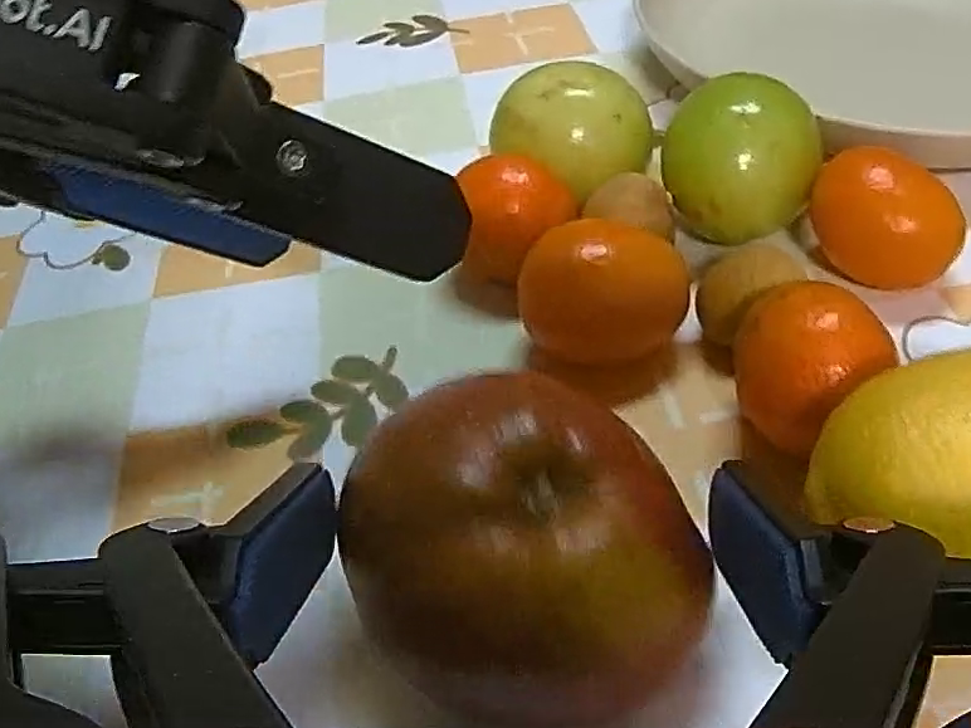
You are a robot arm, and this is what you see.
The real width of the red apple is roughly 5.1 cm.
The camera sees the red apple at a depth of 11.7 cm.
